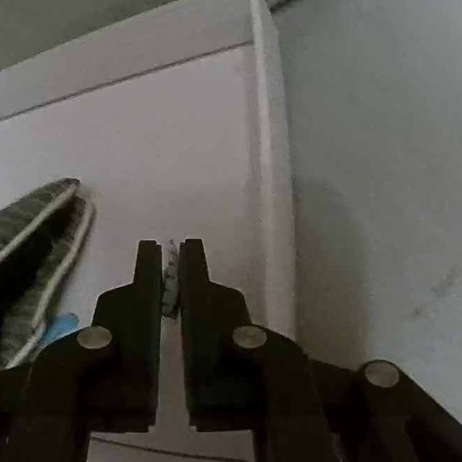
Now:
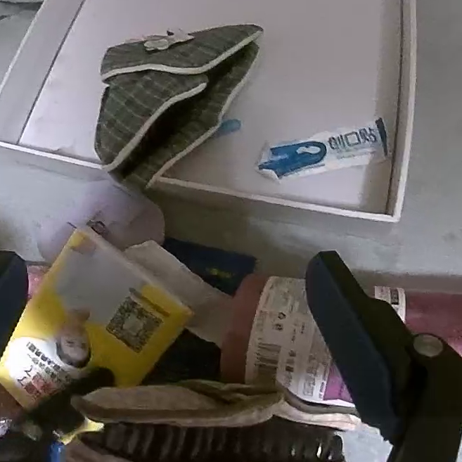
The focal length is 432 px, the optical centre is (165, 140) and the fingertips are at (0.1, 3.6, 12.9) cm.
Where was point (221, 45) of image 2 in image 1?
[13, 227]
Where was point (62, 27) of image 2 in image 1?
out of view
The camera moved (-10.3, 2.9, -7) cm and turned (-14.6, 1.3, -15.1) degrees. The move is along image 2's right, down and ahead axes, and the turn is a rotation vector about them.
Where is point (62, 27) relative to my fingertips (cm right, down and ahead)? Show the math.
In image 1: out of view, so can't triangulate
Depth by eye: about 33.7 cm
Right of the camera: about -8.3 cm
Down from the camera: about -9.2 cm
Offset = (right, down, depth) - fingertips = (-8.3, -9.2, 33.7) - (0.1, 3.6, 12.9) = (-8.4, -12.8, 20.8) cm
Between the fingers? no
